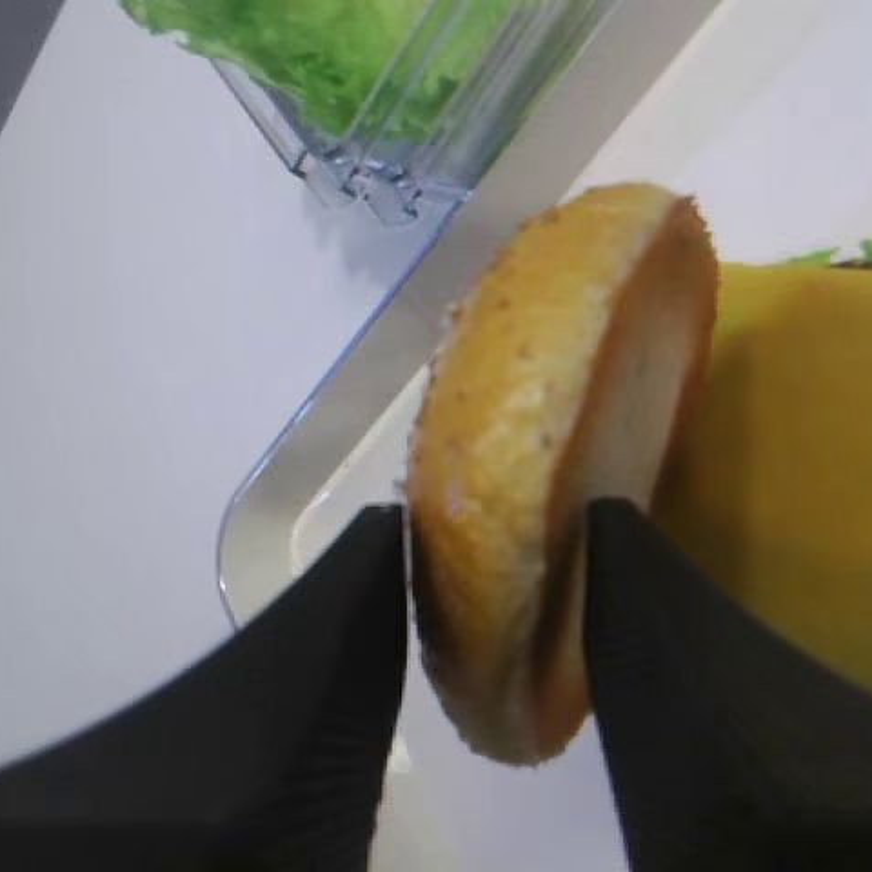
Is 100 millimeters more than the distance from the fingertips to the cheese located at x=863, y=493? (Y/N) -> Y
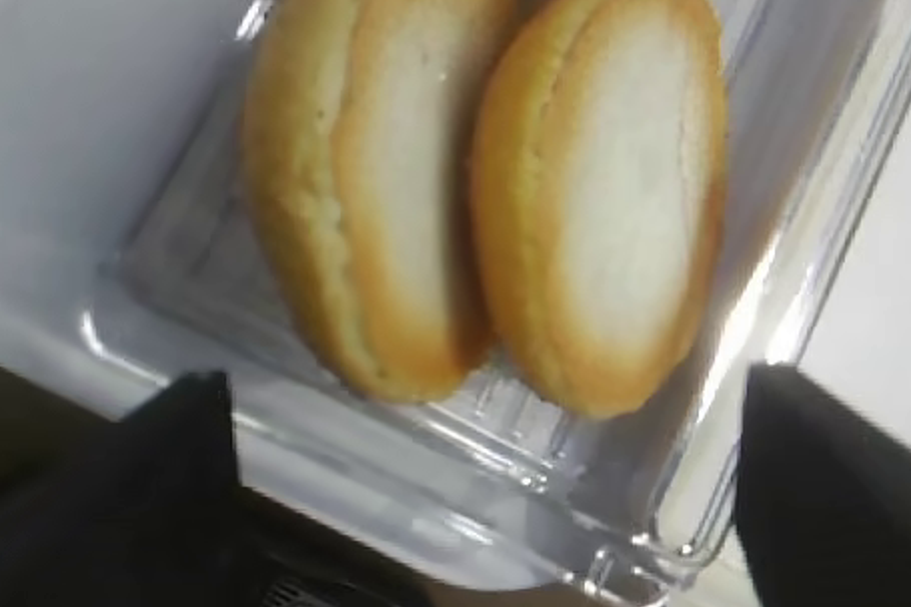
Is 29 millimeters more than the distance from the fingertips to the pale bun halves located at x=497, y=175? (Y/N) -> N
